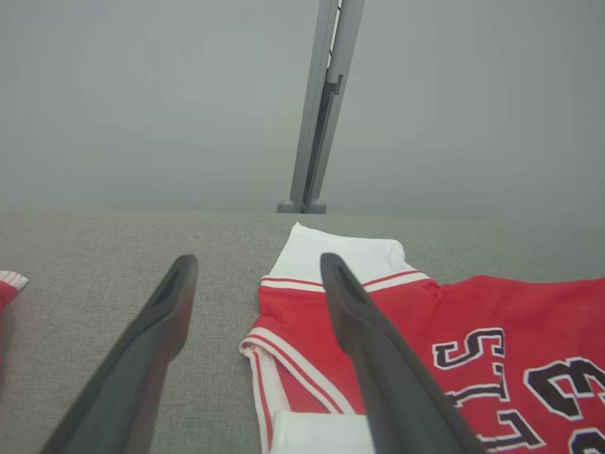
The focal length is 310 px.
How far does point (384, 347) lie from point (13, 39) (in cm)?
72.3

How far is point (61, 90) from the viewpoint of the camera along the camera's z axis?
0.514 m

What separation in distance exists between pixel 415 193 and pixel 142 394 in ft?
2.558

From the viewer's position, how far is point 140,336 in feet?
0.221

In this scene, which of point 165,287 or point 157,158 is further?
point 157,158

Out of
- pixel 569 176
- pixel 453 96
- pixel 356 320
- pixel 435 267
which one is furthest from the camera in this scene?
pixel 569 176

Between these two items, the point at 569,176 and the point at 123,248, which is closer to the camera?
the point at 123,248

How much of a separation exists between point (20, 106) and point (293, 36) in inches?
20.40

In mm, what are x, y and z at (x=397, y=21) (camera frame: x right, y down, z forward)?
(163, -357, 565)

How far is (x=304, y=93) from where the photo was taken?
0.600 meters

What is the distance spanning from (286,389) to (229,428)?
4.3 centimetres

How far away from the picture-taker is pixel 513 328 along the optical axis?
25.2 centimetres

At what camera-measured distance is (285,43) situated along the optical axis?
547 millimetres

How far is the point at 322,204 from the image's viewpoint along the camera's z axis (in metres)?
0.750

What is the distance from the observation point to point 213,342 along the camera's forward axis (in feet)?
0.728

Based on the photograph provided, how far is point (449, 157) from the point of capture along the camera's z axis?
0.727 meters

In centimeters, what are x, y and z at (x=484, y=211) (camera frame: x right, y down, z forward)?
(45.2, -3.8, 82.4)

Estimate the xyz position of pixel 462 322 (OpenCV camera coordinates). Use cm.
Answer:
(12.5, 7.5, 25.3)

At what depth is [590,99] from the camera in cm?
69.0

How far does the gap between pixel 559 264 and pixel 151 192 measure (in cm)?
69.9

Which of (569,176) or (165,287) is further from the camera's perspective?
(569,176)

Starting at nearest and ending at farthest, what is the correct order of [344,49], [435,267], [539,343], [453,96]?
[539,343]
[435,267]
[344,49]
[453,96]

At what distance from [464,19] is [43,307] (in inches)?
29.31
